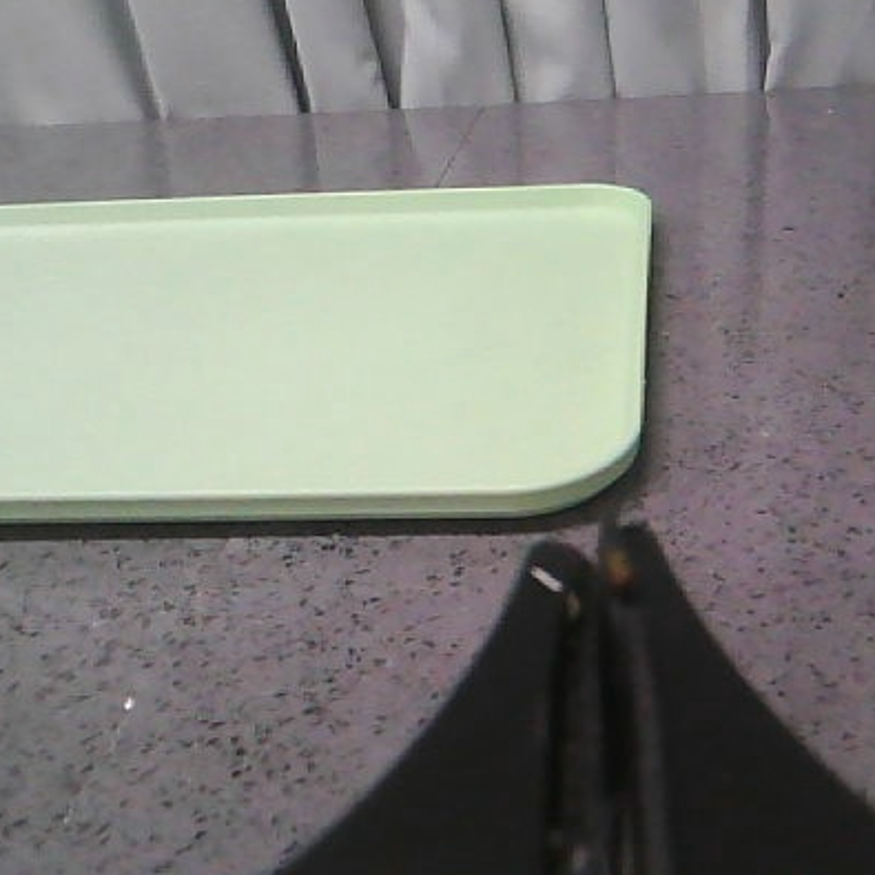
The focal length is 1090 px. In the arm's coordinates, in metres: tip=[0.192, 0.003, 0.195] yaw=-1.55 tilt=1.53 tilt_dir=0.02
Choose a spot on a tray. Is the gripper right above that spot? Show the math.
Tray: at (426, 353)
Where the gripper would land: below the image
Offset right in the image ≈ -0.066 m
Offset up in the image ≈ 0.254 m
Image right, in the arm's axes = (cos(yaw), sin(yaw)) = (cos(-1.55), sin(-1.55)) = (0.021, -1.000)
Image up, in the arm's axes = (-sin(yaw), cos(yaw)) = (1.000, 0.021)
Move = offset right × image right + offset up × image up = -0.066 × (0.021, -1.000) + 0.254 × (1.000, 0.021) = (0.253, 0.071) m
Goal = tip + move = (0.192, 0.003) + (0.253, 0.071) = (0.445, 0.074) m
Length of the move = √(0.253² + 0.071²) = 0.263 m
Lined up (within 0.02 m)? 0.263 ≥ 0.02, so no
